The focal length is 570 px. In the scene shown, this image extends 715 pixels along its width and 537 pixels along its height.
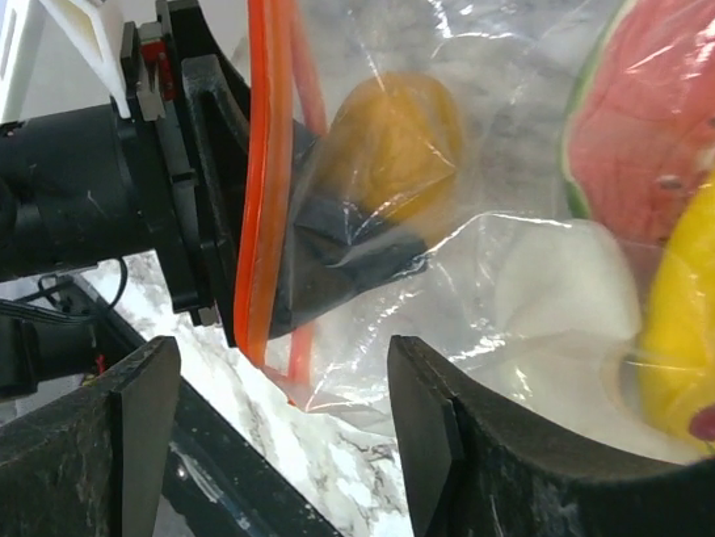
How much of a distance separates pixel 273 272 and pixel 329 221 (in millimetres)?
32

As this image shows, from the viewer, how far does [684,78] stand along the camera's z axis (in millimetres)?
178

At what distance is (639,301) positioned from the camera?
190mm

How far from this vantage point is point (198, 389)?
441 millimetres

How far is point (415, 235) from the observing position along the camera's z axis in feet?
0.749

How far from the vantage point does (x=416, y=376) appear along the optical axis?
11.9 centimetres

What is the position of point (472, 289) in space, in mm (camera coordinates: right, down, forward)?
(52, 10, 267)

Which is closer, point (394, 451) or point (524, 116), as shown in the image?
point (524, 116)

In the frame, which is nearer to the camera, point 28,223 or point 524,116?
point 28,223

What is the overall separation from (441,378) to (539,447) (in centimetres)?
3.4

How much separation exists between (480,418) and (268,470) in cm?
33.6

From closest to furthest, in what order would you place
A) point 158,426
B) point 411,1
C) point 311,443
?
point 158,426 < point 411,1 < point 311,443

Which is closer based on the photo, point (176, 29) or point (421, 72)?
point (176, 29)

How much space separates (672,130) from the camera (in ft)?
0.608

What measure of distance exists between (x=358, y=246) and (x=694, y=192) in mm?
112

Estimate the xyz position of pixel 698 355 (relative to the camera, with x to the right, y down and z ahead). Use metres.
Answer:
(0.099, 0.025, 0.173)

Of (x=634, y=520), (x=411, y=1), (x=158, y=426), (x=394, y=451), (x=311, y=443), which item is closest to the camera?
(x=634, y=520)

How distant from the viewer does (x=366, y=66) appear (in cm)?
29.5

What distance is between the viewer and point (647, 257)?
19.1 cm

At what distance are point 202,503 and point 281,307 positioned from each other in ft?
1.050

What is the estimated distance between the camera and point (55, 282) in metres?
0.576

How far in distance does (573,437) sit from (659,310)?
0.385 ft

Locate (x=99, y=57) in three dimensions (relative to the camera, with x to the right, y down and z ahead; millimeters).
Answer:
(-72, -59, 152)
